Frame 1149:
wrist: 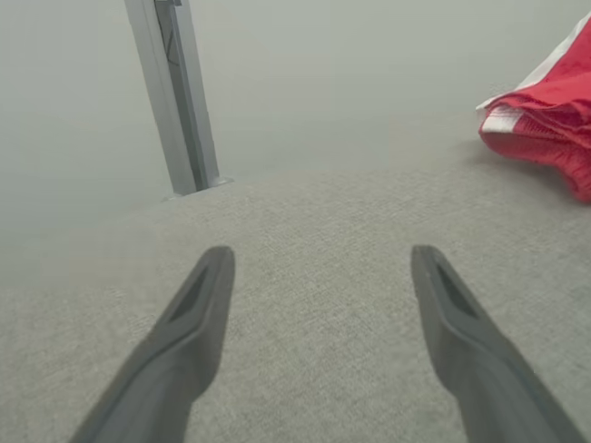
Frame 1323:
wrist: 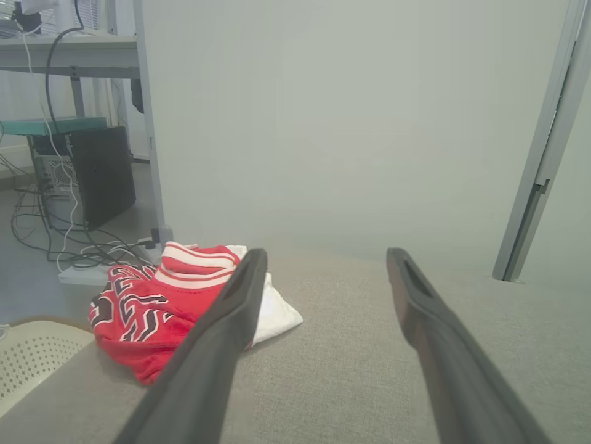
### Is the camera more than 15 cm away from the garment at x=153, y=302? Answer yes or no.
yes

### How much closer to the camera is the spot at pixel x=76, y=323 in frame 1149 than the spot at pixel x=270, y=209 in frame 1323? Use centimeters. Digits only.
66.8

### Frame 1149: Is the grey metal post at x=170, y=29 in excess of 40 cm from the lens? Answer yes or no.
yes

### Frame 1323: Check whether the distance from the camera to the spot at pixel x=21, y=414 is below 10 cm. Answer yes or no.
no

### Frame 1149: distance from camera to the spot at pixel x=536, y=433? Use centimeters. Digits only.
5.8

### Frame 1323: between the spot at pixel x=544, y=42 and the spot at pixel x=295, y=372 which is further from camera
spot at pixel x=544, y=42

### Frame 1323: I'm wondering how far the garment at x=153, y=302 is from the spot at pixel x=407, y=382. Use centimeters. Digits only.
25.2

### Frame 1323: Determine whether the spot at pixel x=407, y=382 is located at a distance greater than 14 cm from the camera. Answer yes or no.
yes

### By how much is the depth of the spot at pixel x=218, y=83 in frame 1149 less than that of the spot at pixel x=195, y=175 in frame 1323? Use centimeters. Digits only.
31.4

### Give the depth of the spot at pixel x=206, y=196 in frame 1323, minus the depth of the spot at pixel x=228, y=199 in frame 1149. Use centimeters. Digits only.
62.2

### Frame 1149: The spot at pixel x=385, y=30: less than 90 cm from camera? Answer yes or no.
yes

